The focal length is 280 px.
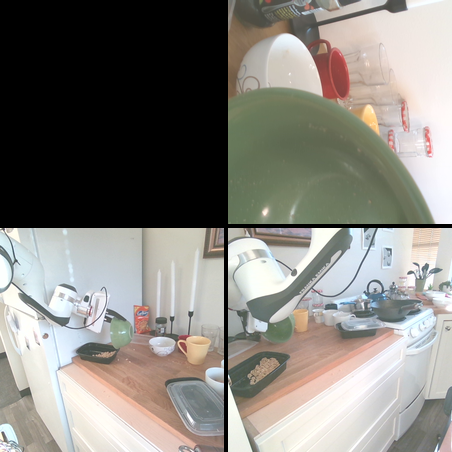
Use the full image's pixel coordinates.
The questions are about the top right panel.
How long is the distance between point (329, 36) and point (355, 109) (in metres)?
0.236

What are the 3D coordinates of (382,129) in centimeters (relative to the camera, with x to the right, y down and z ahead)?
(10.9, 4.4, 72.5)

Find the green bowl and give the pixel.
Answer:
(301, 177)

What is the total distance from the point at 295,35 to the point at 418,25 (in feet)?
0.902

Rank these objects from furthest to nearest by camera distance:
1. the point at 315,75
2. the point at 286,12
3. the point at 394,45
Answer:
1. the point at 394,45
2. the point at 315,75
3. the point at 286,12

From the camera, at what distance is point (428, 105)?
67.2 cm

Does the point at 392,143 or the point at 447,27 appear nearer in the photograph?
the point at 447,27

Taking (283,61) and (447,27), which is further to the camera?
(447,27)

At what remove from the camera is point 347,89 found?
50.9cm

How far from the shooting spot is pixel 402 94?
0.676 m

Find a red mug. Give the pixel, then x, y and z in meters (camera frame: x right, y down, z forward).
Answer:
[335, 72], at (-0.008, -0.070, 0.500)

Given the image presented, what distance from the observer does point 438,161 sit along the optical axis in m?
0.730

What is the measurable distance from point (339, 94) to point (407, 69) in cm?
23.0

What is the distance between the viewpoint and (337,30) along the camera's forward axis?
0.643m

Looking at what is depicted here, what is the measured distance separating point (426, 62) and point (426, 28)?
0.074 metres

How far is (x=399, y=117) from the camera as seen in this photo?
2.192 ft

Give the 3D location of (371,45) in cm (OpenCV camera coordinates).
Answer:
(7.0, -15.2, 64.0)

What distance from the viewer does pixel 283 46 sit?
357 millimetres

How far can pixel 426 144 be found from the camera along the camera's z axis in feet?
2.257
